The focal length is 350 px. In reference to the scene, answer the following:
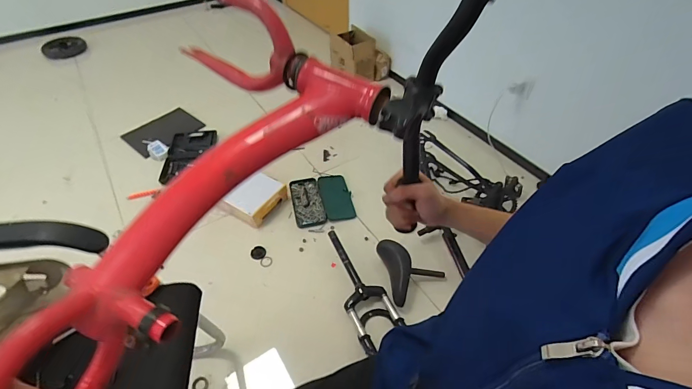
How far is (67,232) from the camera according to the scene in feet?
1.946

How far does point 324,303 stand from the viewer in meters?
1.246

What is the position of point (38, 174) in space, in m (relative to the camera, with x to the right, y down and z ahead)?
(-1.474, -0.098, 1.697)

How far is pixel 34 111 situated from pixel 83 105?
382 mm

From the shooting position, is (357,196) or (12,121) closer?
(357,196)

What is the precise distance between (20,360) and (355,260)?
1063 mm

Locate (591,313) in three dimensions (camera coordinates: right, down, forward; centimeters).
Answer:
(13.4, 6.5, 19.4)

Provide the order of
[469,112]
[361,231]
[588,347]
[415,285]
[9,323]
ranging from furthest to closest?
1. [469,112]
2. [361,231]
3. [415,285]
4. [9,323]
5. [588,347]

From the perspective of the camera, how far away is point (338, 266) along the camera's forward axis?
50.41 inches

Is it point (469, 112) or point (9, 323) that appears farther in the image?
point (469, 112)

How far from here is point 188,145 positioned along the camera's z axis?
1685 millimetres

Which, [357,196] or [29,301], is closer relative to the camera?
[29,301]

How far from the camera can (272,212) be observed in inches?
56.11

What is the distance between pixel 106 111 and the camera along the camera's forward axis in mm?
1899

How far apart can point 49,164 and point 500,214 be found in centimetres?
209.3

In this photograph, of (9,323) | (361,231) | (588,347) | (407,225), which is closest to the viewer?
(588,347)

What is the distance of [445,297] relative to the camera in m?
1.221

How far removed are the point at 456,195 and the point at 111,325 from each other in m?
1.312

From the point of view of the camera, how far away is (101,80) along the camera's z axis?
212.0 centimetres

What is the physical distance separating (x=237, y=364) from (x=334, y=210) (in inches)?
25.16

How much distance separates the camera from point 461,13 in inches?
13.68

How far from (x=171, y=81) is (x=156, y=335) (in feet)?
6.114

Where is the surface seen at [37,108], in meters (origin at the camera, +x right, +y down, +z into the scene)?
(-1.838, -0.515, 2.112)
